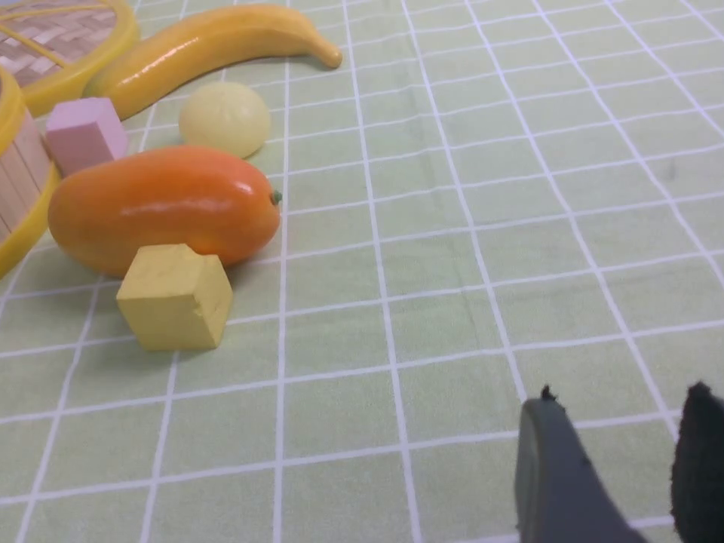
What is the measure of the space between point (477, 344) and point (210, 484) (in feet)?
0.372

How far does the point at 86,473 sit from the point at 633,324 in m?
0.215

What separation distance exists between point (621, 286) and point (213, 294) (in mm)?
169

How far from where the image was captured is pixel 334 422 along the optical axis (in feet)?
0.827

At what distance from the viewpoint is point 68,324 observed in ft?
1.029

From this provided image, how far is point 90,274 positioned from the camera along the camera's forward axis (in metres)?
0.338

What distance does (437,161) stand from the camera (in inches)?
14.50

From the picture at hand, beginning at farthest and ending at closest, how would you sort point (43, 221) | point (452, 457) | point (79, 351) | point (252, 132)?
1. point (252, 132)
2. point (43, 221)
3. point (79, 351)
4. point (452, 457)

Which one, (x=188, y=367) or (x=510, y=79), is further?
(x=510, y=79)

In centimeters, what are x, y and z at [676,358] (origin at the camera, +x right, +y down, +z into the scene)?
(11.5, 3.2, 25.3)

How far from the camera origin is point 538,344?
0.266 m

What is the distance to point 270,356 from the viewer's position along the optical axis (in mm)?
281

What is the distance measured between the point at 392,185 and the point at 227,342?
125 mm

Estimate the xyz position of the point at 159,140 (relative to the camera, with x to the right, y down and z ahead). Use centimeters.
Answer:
(-12.6, -8.2, 42.7)

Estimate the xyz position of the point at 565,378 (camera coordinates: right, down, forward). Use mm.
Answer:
(75, 40, 253)

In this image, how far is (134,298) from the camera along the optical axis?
0.897ft

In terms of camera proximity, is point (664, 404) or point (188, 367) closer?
point (664, 404)

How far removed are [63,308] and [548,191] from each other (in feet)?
0.784

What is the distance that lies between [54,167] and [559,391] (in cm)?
29.9

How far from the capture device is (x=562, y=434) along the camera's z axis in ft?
0.322

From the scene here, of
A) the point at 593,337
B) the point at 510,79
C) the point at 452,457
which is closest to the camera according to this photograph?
the point at 452,457

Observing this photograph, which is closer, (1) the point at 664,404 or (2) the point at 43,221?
(1) the point at 664,404

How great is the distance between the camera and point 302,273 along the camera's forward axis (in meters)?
0.318
